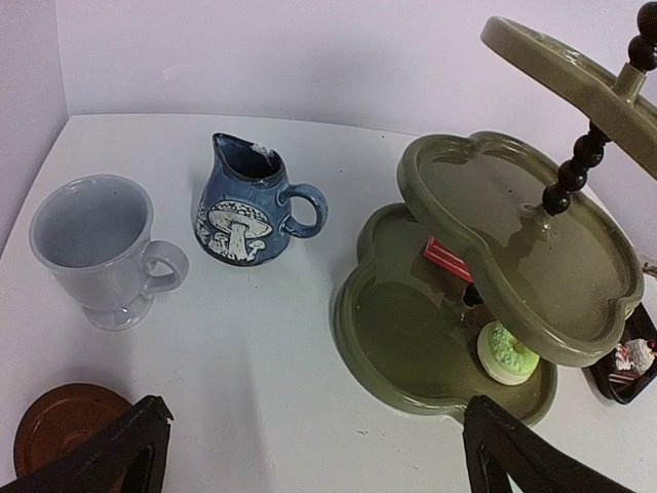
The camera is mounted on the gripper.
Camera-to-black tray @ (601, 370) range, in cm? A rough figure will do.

30 cm

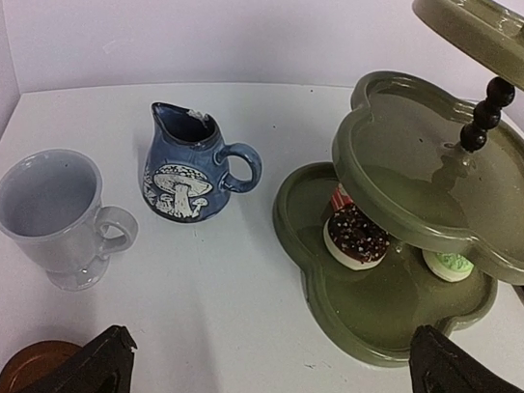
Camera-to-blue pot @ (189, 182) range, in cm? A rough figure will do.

29 cm

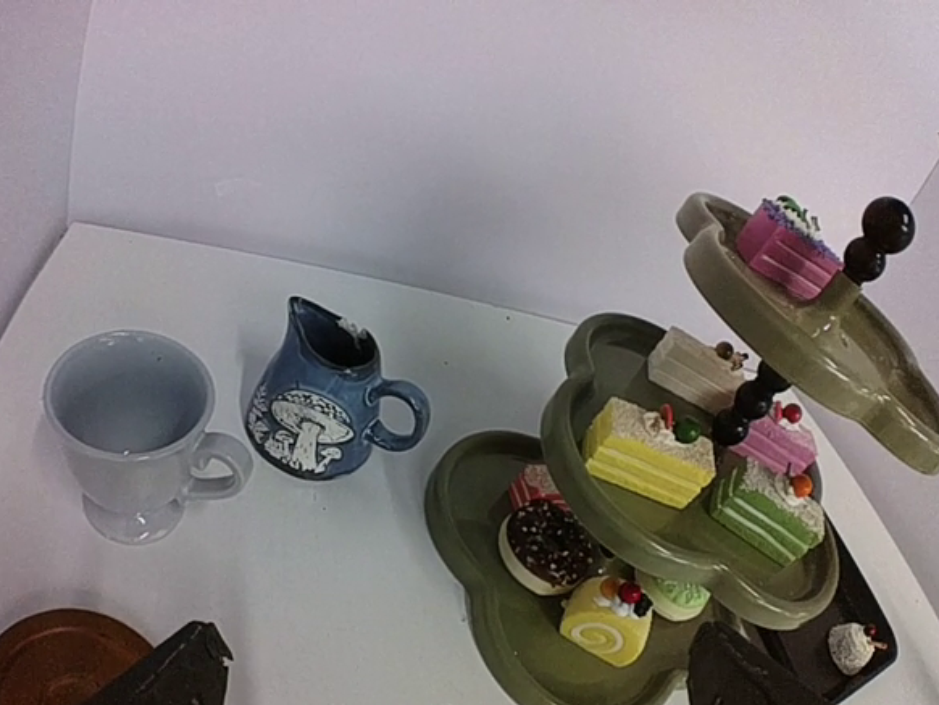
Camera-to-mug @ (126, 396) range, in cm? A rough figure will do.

26 cm

